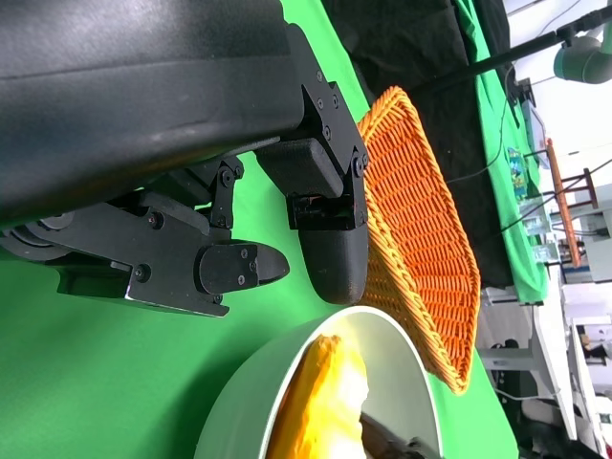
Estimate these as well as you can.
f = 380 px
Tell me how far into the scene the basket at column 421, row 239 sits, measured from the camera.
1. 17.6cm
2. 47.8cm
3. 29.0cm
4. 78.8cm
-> 2
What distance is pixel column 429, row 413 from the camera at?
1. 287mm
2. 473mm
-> 1
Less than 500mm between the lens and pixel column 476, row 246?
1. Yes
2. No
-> 2
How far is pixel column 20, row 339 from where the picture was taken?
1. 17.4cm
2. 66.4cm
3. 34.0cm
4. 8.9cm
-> 1
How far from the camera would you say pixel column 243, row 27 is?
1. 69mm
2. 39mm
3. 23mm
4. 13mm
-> 1
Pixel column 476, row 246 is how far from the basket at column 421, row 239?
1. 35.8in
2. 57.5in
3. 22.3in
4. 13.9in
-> 3
